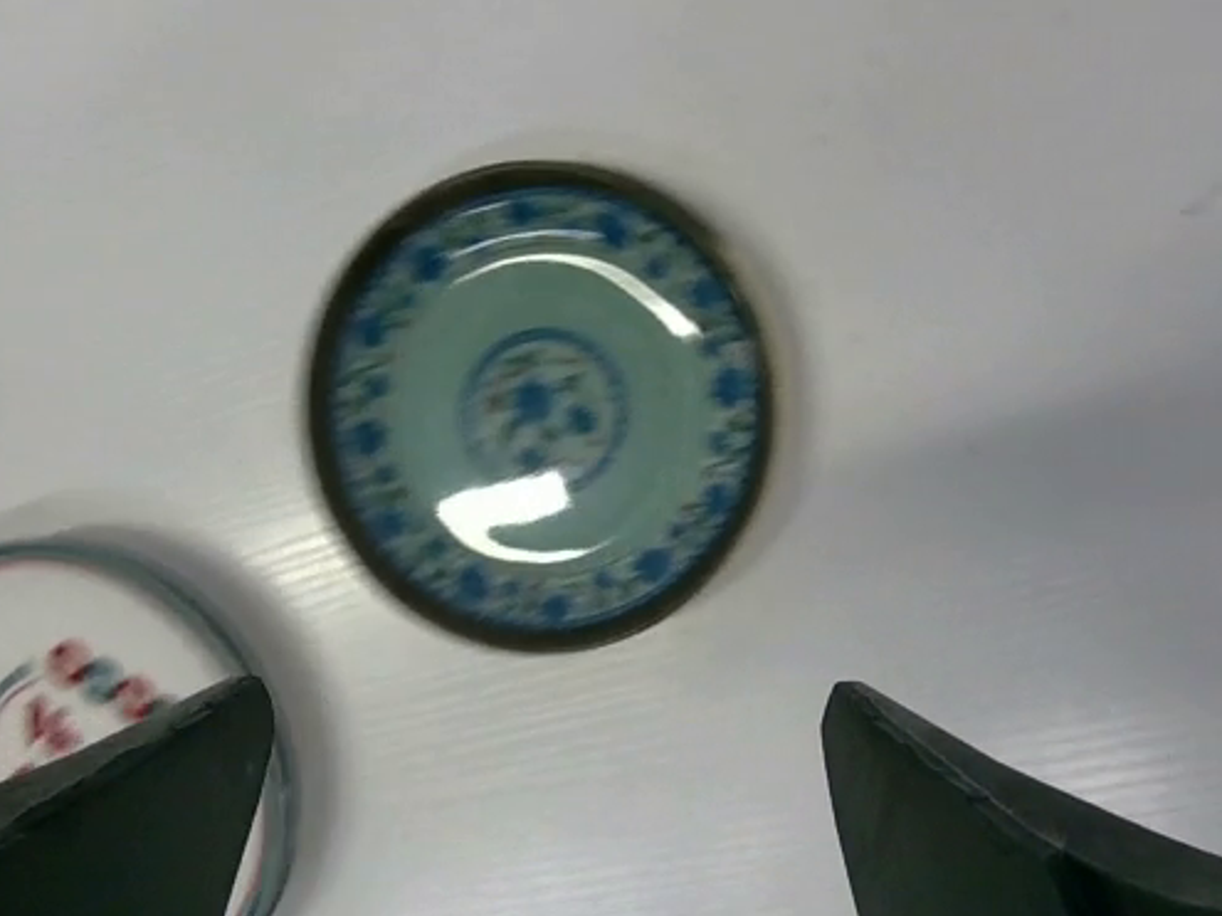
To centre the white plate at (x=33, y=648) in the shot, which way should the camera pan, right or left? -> left
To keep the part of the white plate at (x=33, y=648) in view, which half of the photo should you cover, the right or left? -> right
